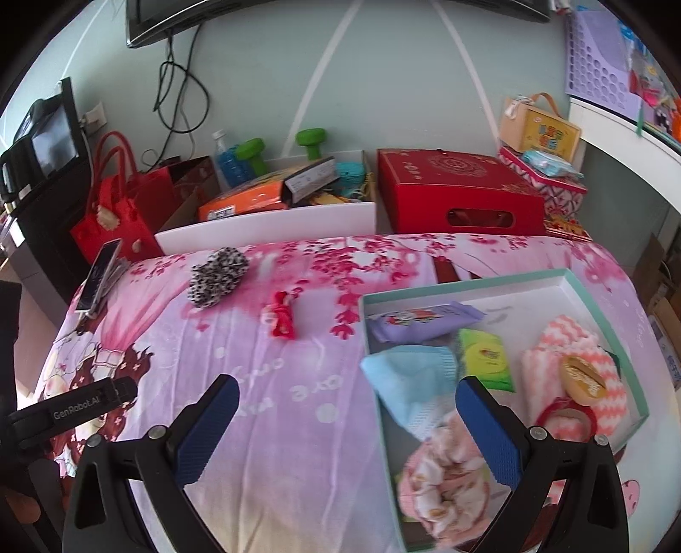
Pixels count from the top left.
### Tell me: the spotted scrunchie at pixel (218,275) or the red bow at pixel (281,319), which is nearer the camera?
red bow

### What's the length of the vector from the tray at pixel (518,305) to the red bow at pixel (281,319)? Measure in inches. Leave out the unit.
10.8

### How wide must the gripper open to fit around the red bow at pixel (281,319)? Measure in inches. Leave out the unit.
1.3

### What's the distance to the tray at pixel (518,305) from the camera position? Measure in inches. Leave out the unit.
10.5

